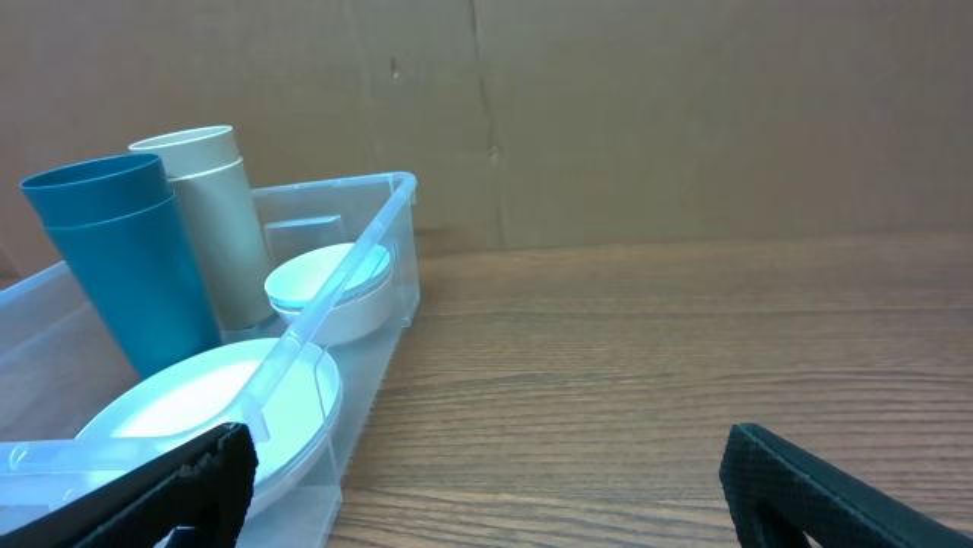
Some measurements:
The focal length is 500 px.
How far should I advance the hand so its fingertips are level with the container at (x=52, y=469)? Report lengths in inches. 2.9 in
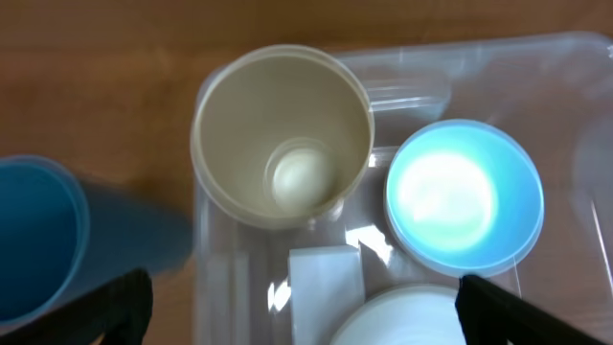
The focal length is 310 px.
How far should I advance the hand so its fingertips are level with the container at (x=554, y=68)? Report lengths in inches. 6.2 in
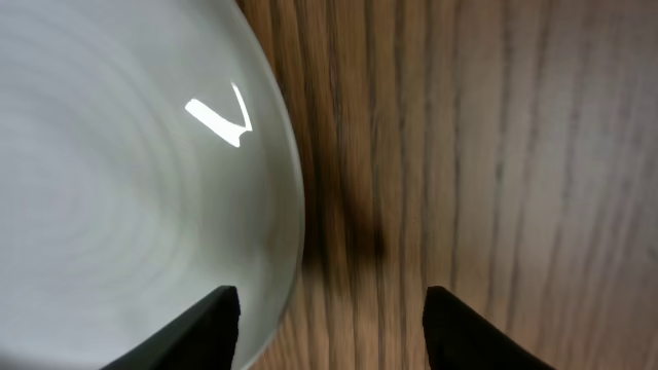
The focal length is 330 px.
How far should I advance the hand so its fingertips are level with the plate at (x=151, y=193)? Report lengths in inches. 0.9 in
